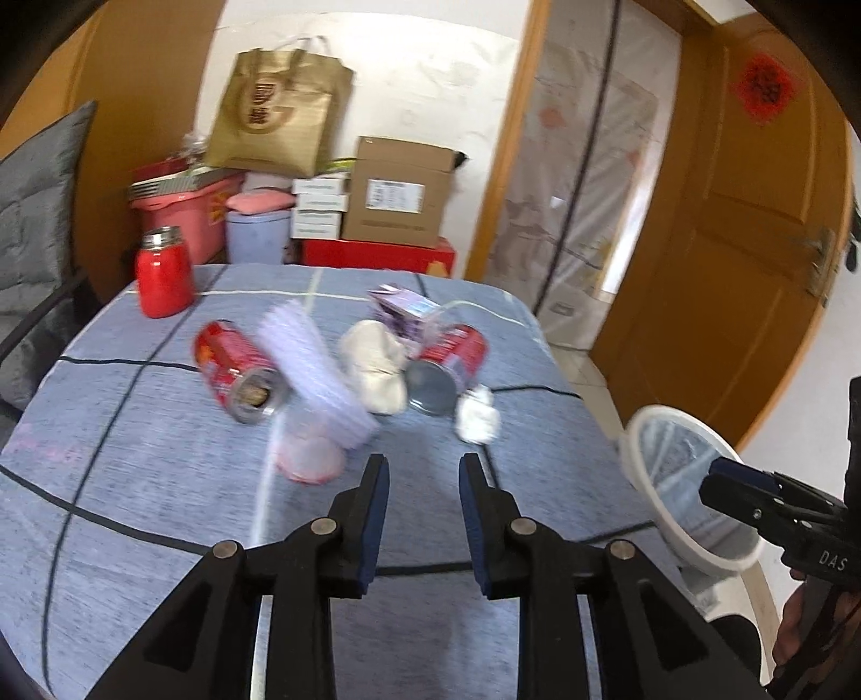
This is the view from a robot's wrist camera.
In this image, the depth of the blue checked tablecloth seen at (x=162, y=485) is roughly 158 mm.
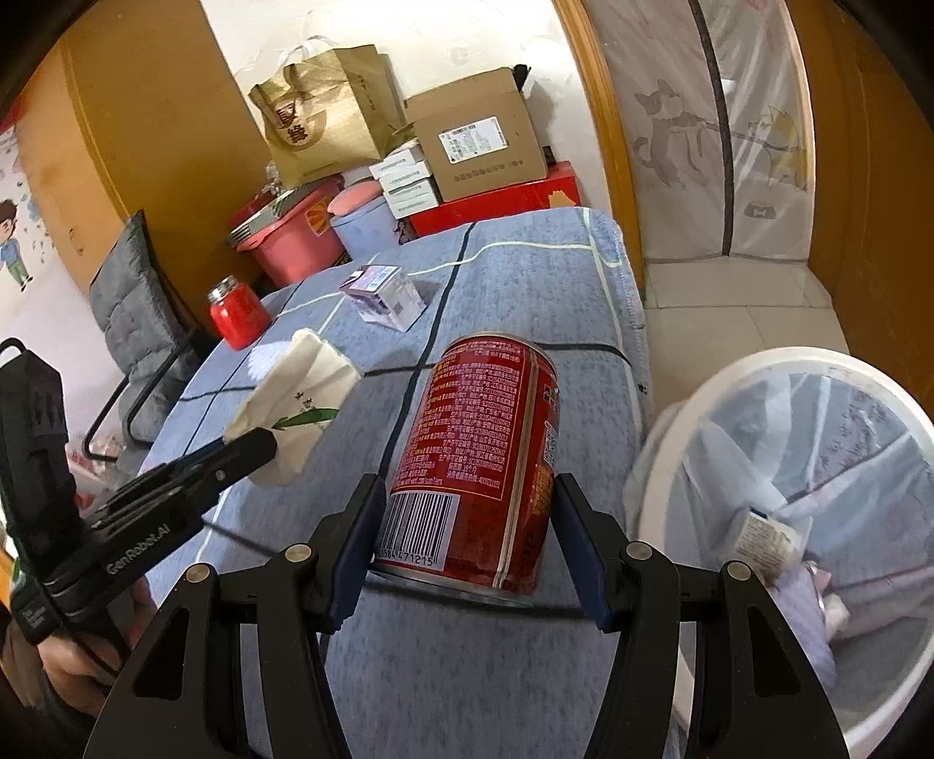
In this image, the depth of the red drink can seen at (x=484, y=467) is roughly 97 mm.
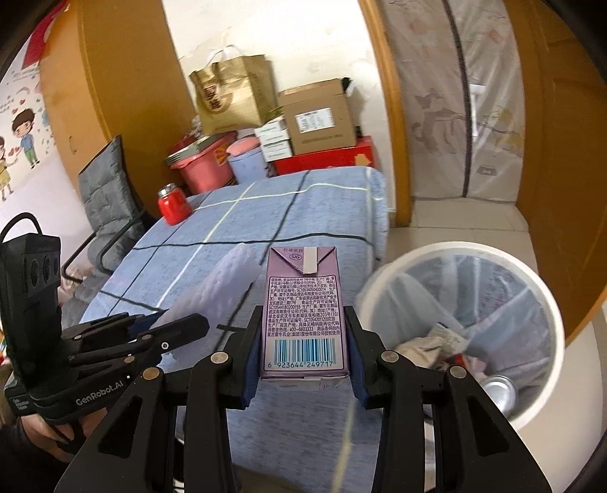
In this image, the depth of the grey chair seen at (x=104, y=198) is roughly 597 mm.
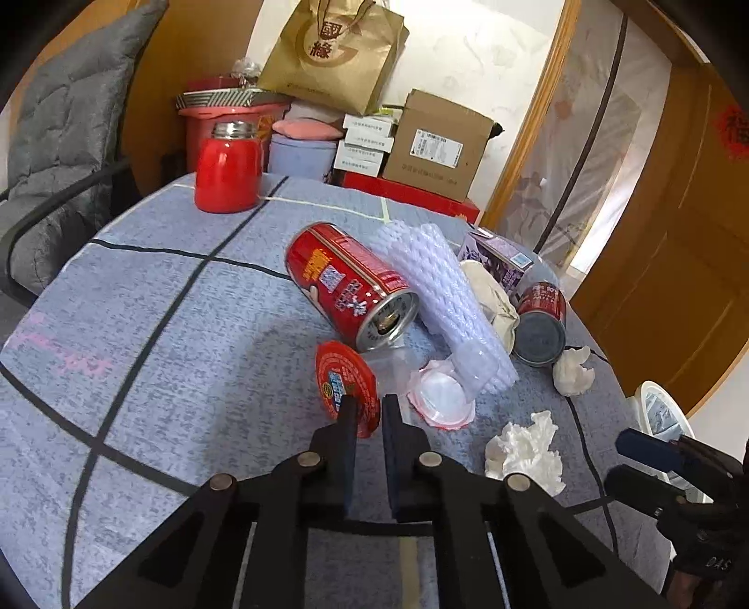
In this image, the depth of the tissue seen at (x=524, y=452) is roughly 116 mm.
